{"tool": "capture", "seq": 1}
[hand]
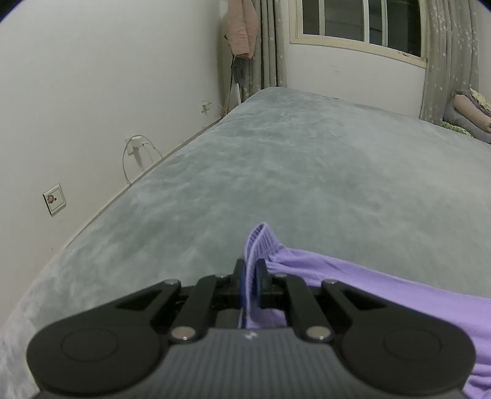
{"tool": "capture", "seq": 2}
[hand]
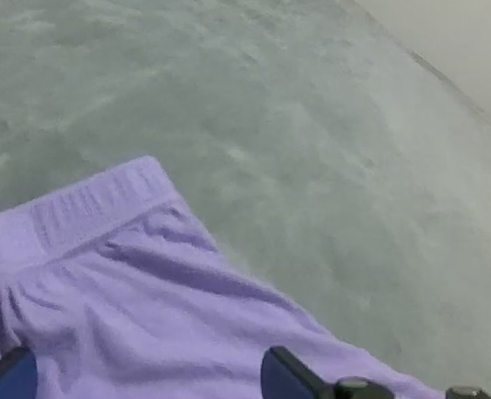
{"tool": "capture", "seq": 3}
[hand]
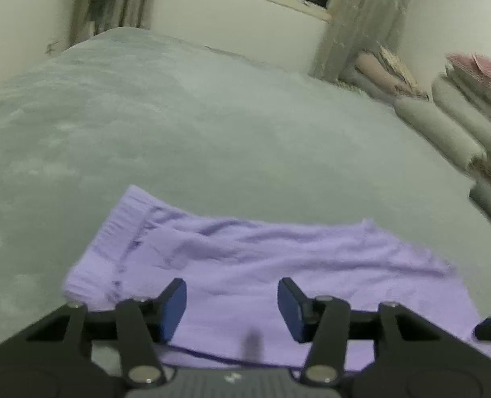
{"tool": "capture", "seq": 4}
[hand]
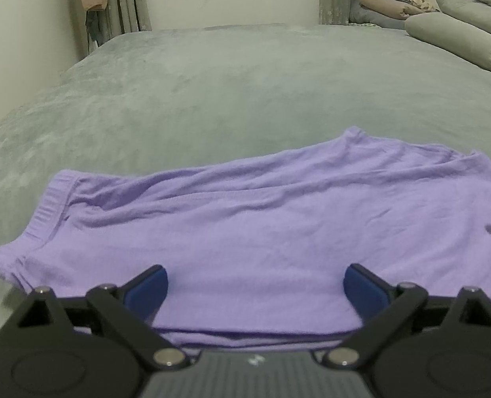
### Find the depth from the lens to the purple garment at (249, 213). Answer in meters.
0.189 m

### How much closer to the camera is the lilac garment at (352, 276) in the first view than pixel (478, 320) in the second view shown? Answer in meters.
0.209 m

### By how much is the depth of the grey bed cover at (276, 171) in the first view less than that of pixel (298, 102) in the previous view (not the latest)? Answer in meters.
0.444 m

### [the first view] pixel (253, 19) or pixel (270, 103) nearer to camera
pixel (270, 103)

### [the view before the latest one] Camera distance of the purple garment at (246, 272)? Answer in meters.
0.211 m

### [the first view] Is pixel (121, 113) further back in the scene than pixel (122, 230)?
yep

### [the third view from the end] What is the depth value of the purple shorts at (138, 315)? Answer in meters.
0.184 m

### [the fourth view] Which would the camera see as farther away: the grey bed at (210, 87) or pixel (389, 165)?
the grey bed at (210, 87)

